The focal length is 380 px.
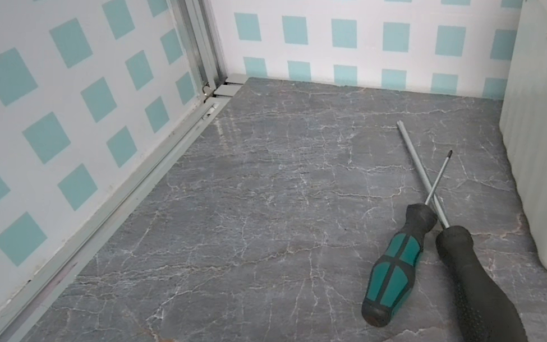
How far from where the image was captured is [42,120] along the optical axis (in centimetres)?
35.4

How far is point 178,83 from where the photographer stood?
0.498 meters

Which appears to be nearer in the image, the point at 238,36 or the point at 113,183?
the point at 113,183

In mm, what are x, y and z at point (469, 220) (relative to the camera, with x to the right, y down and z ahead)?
(142, 33, 246)

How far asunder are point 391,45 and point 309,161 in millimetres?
180

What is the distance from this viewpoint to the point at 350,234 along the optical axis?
259 millimetres

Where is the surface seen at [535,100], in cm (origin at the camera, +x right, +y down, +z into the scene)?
(17.3, -4.5, 22.1)

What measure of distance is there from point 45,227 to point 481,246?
0.350 m

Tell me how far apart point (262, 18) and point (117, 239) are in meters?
0.280

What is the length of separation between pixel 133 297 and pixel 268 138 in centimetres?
17.2

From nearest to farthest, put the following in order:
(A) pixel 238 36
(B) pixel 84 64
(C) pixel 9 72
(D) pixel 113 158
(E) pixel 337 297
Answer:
(E) pixel 337 297
(C) pixel 9 72
(B) pixel 84 64
(D) pixel 113 158
(A) pixel 238 36

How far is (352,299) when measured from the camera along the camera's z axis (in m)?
0.220

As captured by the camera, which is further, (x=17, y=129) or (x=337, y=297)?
(x=17, y=129)

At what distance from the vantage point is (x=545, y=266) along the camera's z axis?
0.641 feet

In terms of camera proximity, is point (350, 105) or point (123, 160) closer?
point (350, 105)

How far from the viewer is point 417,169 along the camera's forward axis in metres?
0.294

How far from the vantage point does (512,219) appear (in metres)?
0.238

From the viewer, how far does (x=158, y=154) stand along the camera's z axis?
0.418 m

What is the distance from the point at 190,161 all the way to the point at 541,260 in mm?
287

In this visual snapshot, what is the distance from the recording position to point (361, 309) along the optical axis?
7.92 inches

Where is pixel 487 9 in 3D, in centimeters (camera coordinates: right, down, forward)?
(21.6, -15.4, 35.2)

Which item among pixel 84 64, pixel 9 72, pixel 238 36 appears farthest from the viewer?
pixel 238 36

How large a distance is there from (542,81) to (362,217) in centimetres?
14.5
